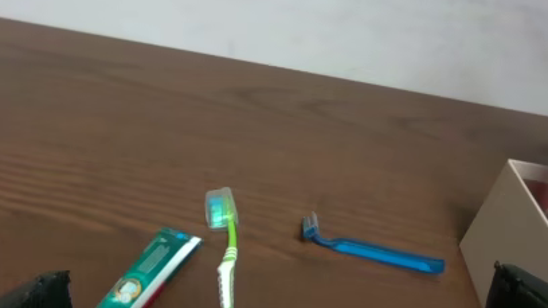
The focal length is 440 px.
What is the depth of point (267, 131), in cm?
46.6
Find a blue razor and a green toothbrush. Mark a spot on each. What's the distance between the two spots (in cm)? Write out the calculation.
Blue razor: at (431, 265), depth ≈ 32.9 cm
Green toothbrush: at (222, 217), depth ≈ 33.0 cm
Difference across the image ≈ 16.3 cm
Depth difference = 33.0 - 32.9 = 0.1 cm
Total distance = √(difference across the image² + depth difference²) = √(16.3² + 0.1²) = 16.3 cm
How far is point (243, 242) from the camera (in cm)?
32.8
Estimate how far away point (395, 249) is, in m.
0.350
